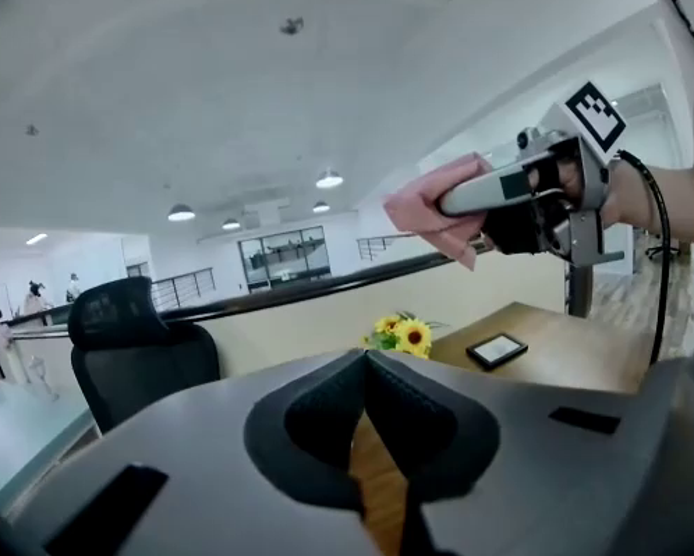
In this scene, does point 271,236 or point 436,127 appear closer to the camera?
point 436,127

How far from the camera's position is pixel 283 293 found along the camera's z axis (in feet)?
2.129

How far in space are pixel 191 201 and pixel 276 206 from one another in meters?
2.351

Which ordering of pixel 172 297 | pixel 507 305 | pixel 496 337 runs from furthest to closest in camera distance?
pixel 172 297 > pixel 507 305 > pixel 496 337

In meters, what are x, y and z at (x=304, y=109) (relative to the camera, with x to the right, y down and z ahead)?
(-0.750, -2.727, 2.766)

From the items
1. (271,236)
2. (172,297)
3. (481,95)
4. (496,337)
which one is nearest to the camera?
(496,337)

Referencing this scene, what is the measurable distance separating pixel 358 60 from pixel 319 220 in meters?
4.395

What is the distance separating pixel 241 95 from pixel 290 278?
4792 millimetres

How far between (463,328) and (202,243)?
6899 mm

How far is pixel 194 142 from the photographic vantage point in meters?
2.866

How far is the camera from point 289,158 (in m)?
4.140

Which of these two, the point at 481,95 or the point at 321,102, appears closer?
the point at 481,95

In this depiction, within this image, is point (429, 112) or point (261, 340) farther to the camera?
point (429, 112)

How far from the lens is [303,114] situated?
2.898 m

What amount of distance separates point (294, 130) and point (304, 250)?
3.478 m

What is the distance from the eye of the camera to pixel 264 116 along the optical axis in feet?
8.994

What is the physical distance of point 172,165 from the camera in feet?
10.467

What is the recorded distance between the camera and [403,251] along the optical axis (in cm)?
220.6

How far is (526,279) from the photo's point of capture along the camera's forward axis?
800mm

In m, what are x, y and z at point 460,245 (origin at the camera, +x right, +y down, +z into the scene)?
(0.107, -0.028, 0.181)

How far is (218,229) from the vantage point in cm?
561.3

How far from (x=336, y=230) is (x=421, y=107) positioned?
4126 mm

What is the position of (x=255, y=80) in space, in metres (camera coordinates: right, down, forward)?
(-1.305, -2.601, 1.989)
